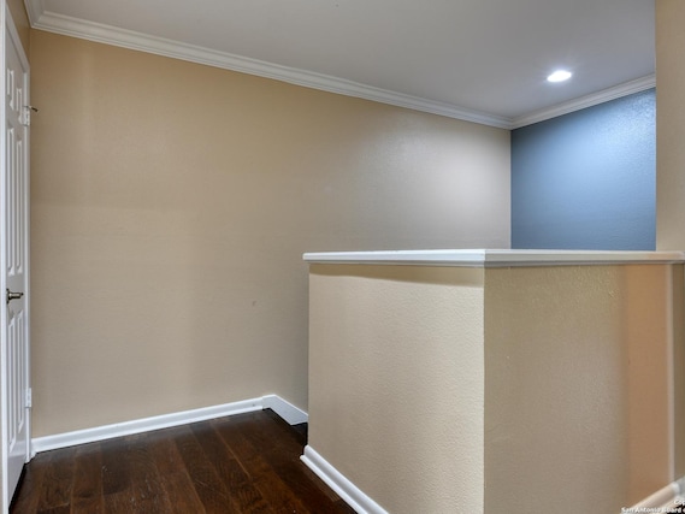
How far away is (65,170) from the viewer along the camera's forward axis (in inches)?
90.9

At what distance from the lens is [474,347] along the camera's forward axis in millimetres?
1222

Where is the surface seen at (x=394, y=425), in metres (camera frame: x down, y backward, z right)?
(0.64, -1.57, 0.20)

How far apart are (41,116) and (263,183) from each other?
1.28m

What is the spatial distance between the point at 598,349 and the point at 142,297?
2.35 metres

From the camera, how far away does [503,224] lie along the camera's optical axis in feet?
13.6

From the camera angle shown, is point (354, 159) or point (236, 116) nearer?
point (236, 116)

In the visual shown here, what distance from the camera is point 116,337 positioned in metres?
2.44

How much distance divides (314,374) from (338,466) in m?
0.43

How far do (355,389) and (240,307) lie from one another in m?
1.27

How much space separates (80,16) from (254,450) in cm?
254

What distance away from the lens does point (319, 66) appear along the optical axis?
2.93 meters

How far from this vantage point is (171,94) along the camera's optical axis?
2.58 m

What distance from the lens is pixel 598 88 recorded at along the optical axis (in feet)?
10.8

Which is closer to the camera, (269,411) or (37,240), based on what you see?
(37,240)

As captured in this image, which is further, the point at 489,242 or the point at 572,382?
the point at 489,242

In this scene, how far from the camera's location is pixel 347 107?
10.8 feet

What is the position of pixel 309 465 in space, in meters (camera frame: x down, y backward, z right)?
(1.04, -2.08, -0.16)

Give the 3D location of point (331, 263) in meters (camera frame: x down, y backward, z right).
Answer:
(0.03, -1.96, -0.05)

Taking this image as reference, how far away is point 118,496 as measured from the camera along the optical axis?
6.02 feet

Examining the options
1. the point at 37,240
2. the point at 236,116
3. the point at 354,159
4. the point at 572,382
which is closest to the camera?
the point at 572,382

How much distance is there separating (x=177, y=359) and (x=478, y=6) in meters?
2.66

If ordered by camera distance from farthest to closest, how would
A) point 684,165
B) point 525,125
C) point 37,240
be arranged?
point 525,125
point 37,240
point 684,165
